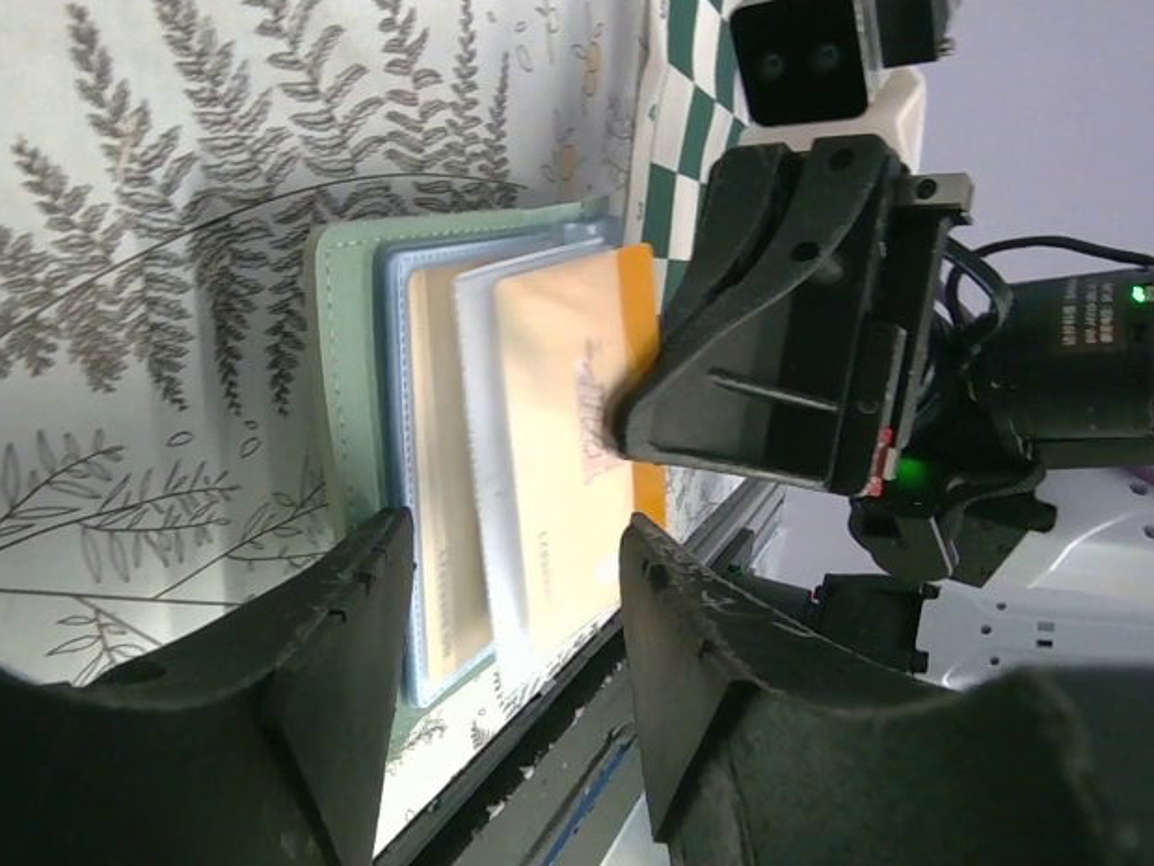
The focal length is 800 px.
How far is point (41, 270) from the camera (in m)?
0.112
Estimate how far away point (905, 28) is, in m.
0.239
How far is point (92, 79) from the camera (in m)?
0.113
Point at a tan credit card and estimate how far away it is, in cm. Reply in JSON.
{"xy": [576, 308], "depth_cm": 17.7}
